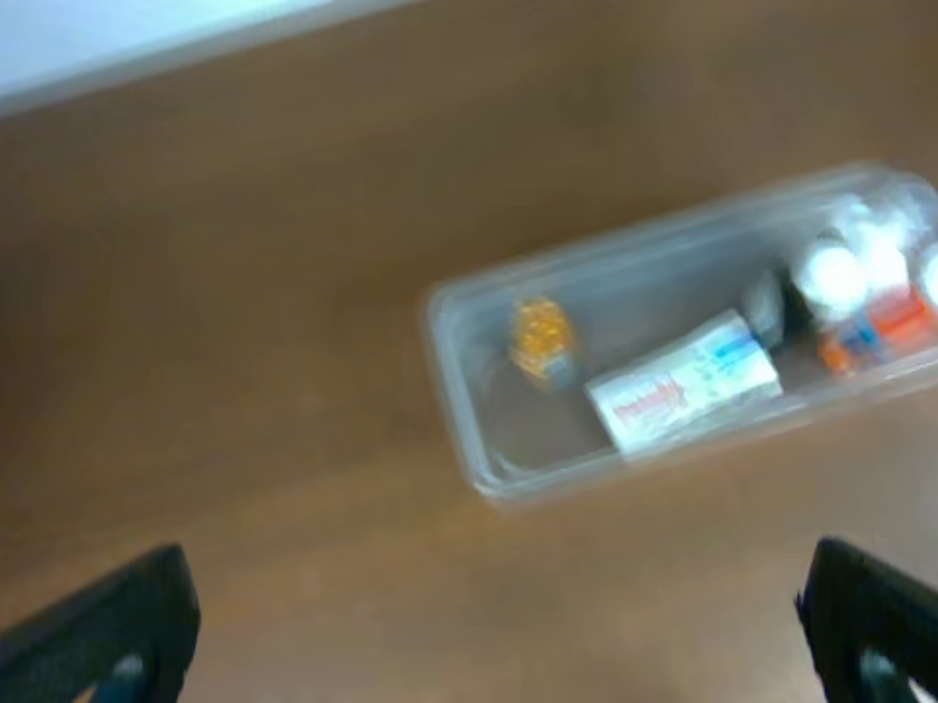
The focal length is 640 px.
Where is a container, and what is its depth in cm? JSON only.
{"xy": [649, 280], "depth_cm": 43.4}
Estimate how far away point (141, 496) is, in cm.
46.8
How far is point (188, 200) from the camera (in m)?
0.549
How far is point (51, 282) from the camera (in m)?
0.528
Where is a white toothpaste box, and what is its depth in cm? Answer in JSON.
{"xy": [710, 372], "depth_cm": 44.6}
